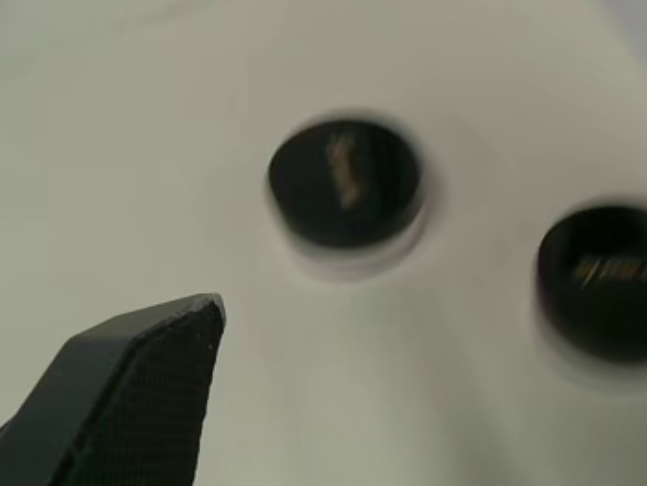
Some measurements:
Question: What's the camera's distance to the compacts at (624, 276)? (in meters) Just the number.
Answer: 0.20

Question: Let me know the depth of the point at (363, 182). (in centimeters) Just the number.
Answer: 24

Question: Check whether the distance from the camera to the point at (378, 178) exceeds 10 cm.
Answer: yes

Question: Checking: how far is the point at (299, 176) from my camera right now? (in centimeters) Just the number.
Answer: 25

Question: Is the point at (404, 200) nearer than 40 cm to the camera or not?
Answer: yes

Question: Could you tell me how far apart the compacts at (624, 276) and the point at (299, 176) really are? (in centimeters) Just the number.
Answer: 11

